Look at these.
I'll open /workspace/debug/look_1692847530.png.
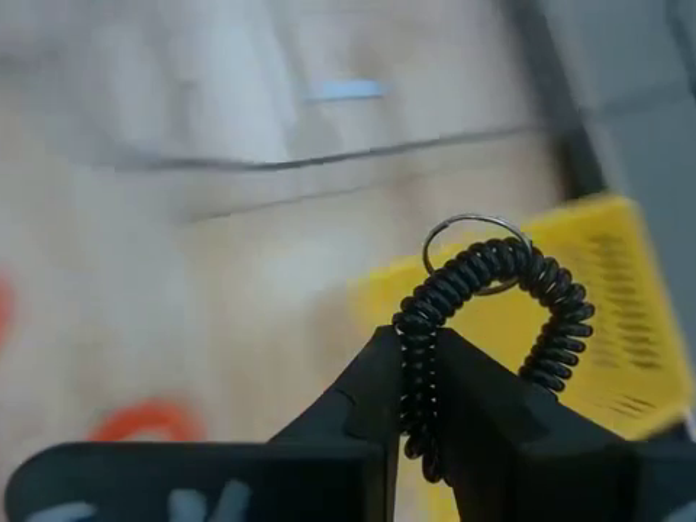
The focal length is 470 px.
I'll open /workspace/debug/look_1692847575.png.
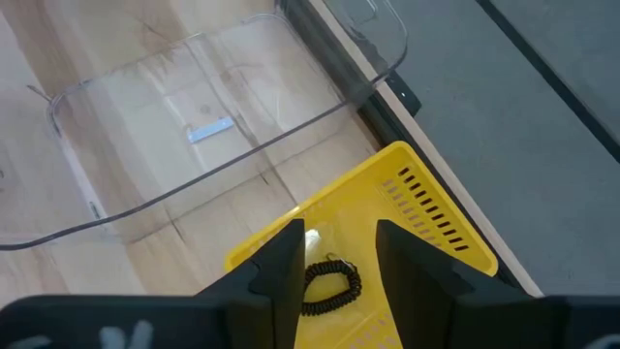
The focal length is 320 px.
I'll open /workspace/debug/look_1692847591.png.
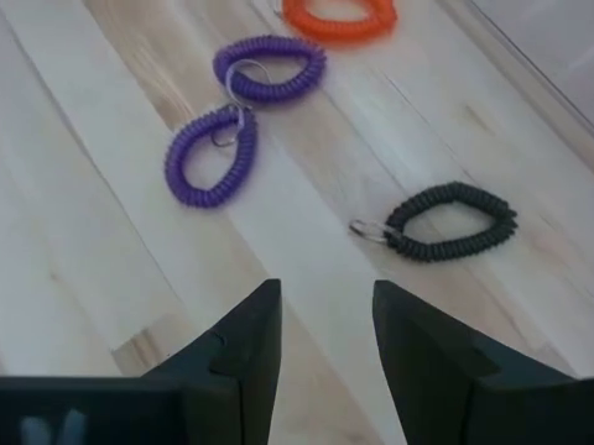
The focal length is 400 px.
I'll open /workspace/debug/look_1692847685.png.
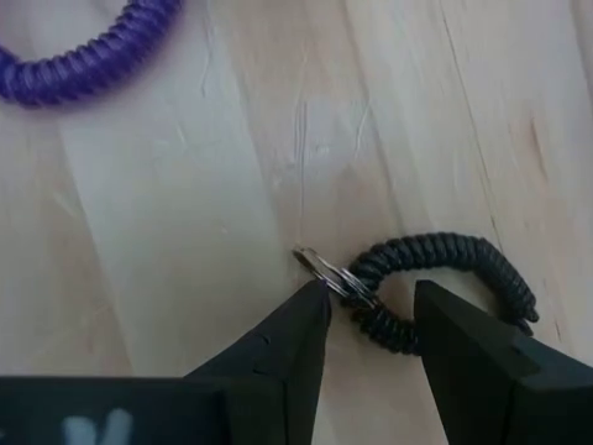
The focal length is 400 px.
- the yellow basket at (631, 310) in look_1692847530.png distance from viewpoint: 0.238 m.
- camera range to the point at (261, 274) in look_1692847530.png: 0.239 m.
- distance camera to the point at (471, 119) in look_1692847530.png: 0.280 m.
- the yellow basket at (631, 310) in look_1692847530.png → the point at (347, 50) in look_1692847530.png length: 0.211 m.
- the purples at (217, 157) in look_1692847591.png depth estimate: 0.208 m.
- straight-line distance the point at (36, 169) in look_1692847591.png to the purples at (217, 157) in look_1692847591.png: 0.102 m.
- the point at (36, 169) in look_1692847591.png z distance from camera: 0.217 m.
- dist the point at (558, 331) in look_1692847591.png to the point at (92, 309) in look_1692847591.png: 0.221 m.
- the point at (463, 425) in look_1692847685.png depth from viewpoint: 0.073 m.
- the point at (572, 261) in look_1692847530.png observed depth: 0.262 m.
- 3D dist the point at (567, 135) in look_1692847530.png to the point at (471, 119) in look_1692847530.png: 0.058 m.
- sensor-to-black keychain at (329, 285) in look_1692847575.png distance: 0.244 m.
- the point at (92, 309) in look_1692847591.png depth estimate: 0.201 m.
